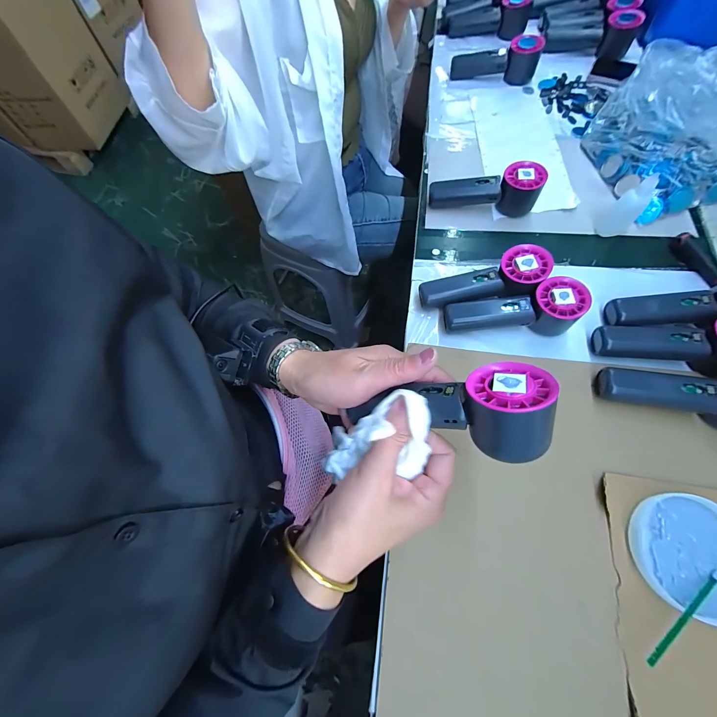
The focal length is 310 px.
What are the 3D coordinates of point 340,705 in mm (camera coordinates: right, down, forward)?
(-47, 891, 801)

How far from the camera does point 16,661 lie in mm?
128

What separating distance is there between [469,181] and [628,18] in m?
0.50

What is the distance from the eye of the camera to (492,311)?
380 millimetres

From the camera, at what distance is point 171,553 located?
0.19 m

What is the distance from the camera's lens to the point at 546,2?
67.0cm

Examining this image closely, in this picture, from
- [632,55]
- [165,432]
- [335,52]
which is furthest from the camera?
[632,55]

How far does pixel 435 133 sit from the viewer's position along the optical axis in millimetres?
569

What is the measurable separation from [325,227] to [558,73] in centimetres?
54.1

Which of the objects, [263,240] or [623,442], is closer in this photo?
[623,442]

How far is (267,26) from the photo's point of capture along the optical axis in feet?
1.44

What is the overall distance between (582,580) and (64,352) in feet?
1.87

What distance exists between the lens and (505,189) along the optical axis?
0.45m

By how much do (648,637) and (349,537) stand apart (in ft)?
0.99

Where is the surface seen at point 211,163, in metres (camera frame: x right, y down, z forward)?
(-0.219, -0.290, 0.464)

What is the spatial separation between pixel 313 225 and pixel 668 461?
671 millimetres

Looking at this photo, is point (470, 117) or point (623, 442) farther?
point (470, 117)

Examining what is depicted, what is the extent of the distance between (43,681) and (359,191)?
0.79 metres

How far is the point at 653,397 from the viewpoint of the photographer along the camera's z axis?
1.085 feet

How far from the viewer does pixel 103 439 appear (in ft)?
0.52

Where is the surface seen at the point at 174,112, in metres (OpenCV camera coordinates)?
(-0.221, -0.294, 0.374)

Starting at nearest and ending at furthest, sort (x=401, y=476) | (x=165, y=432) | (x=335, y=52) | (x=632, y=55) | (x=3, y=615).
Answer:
(x=3, y=615), (x=165, y=432), (x=401, y=476), (x=335, y=52), (x=632, y=55)

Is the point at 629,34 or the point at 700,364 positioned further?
the point at 629,34
